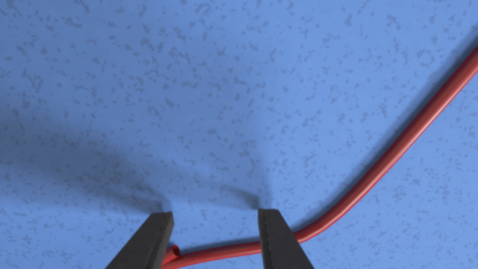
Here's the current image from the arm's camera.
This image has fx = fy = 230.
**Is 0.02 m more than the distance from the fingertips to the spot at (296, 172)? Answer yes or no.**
no

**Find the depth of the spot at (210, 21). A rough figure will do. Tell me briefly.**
It's roughly 0.07 m from the lens.

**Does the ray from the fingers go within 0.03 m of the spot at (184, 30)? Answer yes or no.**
no

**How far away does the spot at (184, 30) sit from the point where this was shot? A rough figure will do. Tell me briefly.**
It's roughly 0.07 m from the lens.

